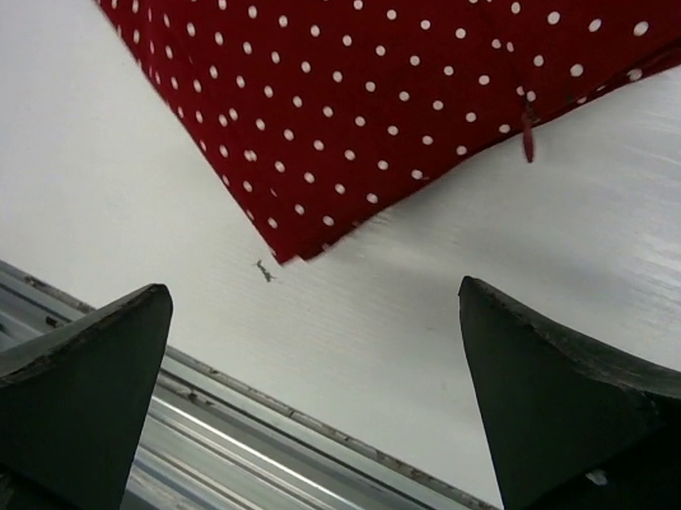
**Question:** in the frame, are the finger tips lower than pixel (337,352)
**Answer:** no

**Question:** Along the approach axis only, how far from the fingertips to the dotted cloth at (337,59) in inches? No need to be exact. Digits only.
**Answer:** 4

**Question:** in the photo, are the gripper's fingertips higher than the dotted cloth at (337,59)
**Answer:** no

